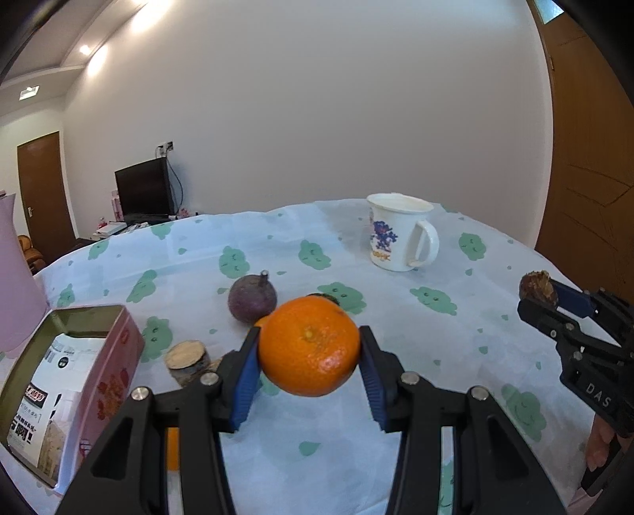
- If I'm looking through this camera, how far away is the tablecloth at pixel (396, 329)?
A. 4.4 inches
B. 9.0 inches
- B
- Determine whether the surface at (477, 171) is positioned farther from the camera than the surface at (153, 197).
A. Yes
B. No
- B
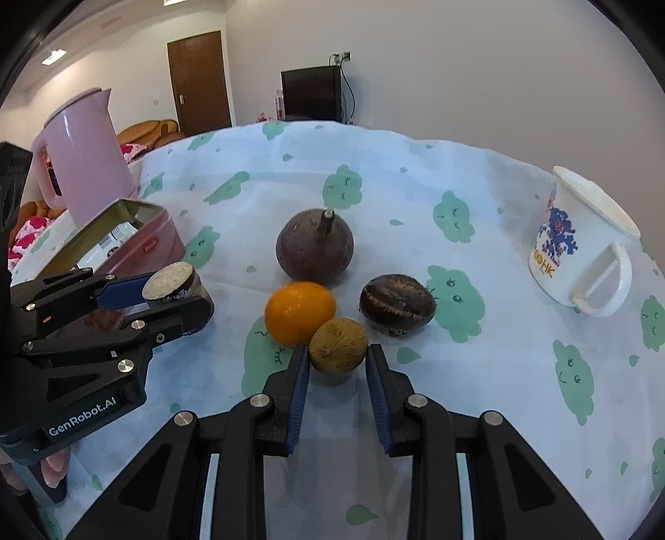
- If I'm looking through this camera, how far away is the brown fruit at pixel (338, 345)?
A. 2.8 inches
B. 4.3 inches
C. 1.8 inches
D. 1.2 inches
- B
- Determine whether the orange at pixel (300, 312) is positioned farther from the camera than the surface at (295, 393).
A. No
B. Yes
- B
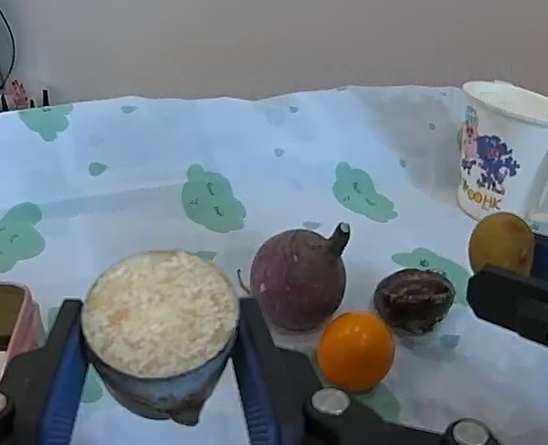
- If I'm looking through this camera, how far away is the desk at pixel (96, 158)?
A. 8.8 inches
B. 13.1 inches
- B
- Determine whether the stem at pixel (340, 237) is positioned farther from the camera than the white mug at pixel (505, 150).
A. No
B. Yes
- A
